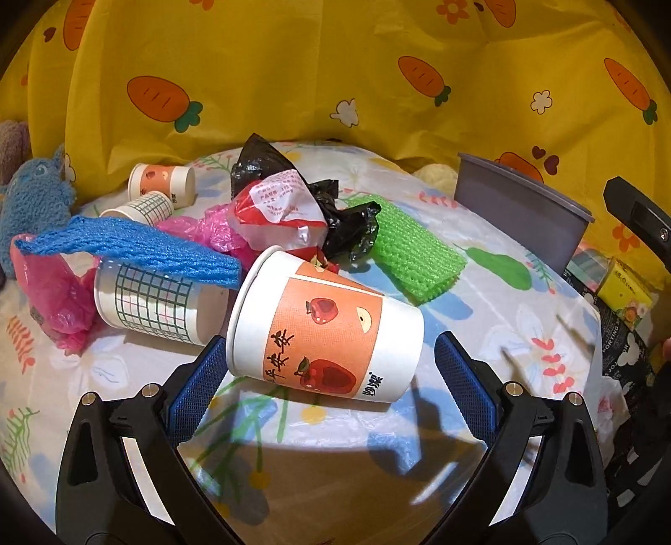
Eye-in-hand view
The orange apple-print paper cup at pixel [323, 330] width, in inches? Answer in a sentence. For the orange apple-print paper cup at pixel [323, 330], the width is 2.2 in.
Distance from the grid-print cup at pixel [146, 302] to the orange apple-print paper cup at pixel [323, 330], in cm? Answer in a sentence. As the crow flies, the orange apple-print paper cup at pixel [323, 330] to the grid-print cup at pixel [146, 302] is 10.0 cm.
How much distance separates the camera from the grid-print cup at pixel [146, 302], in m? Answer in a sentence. The grid-print cup at pixel [146, 302] sits 0.113 m from the camera.
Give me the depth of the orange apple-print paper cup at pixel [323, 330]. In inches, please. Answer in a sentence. The z-distance from the camera to the orange apple-print paper cup at pixel [323, 330] is 4.0 in.
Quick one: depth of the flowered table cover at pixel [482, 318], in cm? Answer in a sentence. Measured from the camera, the flowered table cover at pixel [482, 318] is 17.9 cm away.
